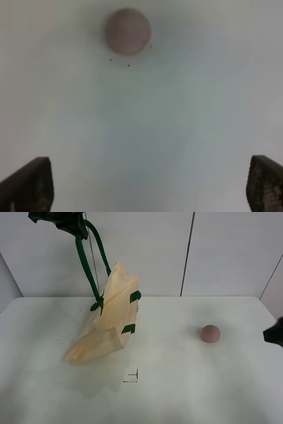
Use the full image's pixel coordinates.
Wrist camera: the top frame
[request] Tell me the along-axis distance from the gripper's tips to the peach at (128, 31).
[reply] 0.283 metres
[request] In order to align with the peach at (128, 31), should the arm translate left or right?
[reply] left
